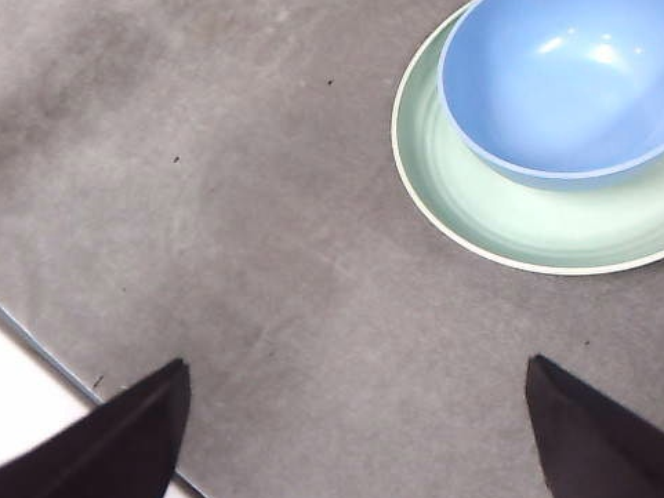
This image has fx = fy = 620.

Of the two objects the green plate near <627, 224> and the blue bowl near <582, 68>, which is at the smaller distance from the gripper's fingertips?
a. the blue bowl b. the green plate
b. the green plate
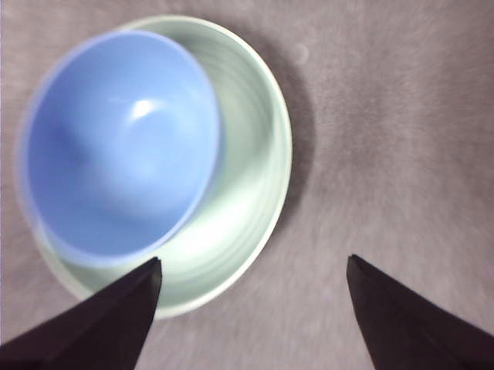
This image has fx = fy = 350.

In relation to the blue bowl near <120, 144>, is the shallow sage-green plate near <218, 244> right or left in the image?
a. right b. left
a. right
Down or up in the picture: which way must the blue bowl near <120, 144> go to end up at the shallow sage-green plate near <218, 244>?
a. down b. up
a. down
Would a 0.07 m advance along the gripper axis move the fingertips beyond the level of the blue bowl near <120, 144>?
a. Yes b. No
b. No
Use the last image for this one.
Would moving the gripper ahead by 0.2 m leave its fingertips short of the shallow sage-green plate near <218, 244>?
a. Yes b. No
b. No
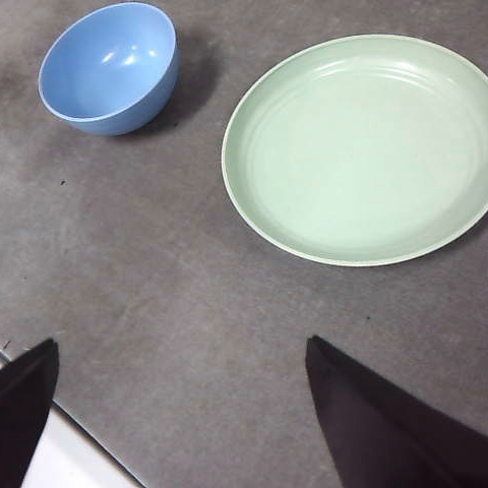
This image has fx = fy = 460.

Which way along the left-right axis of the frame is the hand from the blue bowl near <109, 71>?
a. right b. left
a. right
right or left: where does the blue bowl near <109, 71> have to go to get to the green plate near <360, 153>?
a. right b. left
a. right
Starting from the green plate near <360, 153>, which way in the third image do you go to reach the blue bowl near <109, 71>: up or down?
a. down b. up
b. up
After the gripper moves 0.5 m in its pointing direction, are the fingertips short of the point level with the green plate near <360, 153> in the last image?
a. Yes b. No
b. No
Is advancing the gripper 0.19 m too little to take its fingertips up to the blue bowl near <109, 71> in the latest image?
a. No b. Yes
b. Yes
